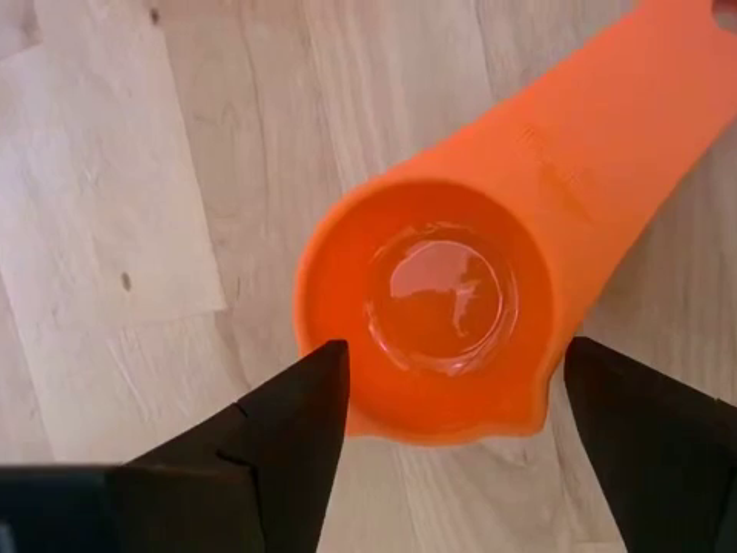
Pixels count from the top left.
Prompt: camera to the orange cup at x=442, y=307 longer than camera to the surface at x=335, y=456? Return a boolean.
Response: true

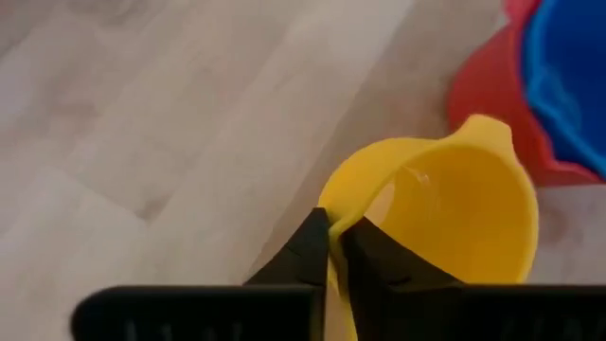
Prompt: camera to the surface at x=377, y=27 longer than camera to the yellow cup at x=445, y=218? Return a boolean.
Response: true

